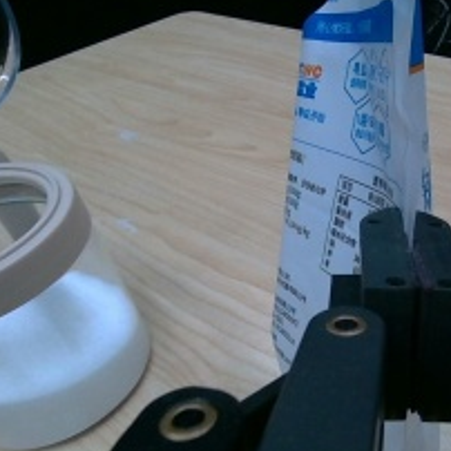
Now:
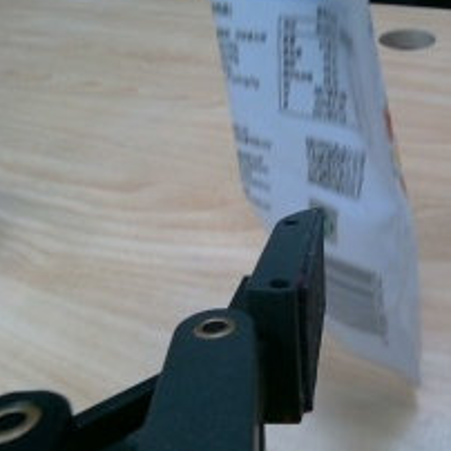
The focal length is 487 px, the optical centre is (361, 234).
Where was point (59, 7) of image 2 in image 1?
[217, 48]
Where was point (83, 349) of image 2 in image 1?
out of view
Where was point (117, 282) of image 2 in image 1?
hidden
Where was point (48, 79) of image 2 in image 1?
[208, 136]
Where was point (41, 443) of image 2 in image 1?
on the gripper
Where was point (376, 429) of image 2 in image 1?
out of view
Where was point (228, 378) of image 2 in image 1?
on the gripper
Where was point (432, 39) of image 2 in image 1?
out of view
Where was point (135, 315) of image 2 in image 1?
out of view
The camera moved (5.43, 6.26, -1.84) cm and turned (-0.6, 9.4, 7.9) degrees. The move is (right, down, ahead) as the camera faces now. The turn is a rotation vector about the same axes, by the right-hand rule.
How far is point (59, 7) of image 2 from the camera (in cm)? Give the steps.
Match in image 1: (217, 48)
Lens distortion: small
With the camera's turn undone = (217, 48) rotated by (0.6, -9.4, -7.9) degrees = (97, 58)
Shift in y = 58 - 7 = 51 px
Pixels from centre = 58 - 234 = -176 px
Depth = (focal length · move down - pixels from centre · move ahead) / shift = (487 · 6.26 - (-176) · (-1.84)) / 51 = (3048.62 - 323.84) / 51 = 2724.78 / 51 = 53.4 cm
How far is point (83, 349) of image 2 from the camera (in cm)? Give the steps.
Match in image 1: out of view, so can't triangulate
Depth by eye ≈ 19.0 cm
